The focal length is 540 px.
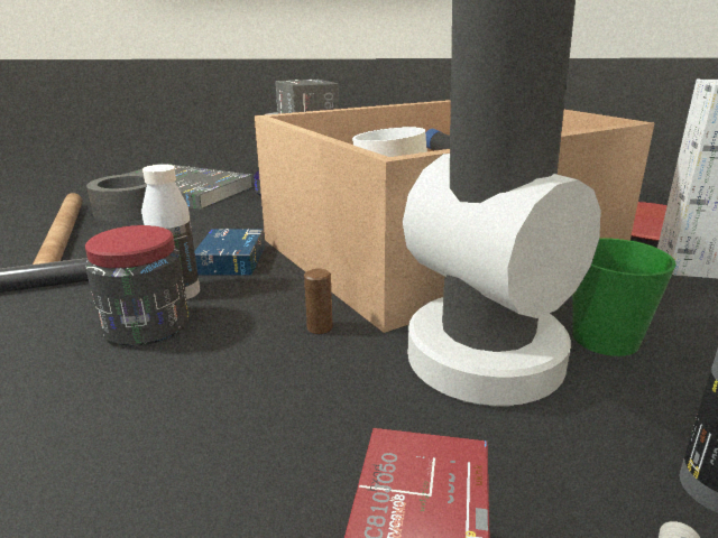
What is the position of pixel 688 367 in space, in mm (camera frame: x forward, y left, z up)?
(475, -295, -88)

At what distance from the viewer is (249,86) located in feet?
8.690

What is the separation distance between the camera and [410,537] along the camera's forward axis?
0.795ft

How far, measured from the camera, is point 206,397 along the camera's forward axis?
44.8cm

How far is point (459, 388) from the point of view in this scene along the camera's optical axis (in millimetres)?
429

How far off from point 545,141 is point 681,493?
25.0 centimetres

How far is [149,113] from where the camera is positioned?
1.851 m

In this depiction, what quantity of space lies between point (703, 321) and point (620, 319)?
0.488 ft

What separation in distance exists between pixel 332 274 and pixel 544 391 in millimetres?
268

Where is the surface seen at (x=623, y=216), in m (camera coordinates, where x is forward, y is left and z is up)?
(0.691, -0.343, 0.068)

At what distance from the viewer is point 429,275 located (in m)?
0.542

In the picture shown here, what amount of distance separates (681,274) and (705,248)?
0.040m

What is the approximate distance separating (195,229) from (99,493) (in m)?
0.505

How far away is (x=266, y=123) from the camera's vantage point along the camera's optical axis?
674mm

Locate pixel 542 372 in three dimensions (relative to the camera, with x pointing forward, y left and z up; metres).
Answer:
(0.420, -0.144, -0.081)

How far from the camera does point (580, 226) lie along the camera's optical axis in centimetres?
40.2

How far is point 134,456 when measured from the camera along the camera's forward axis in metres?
0.388
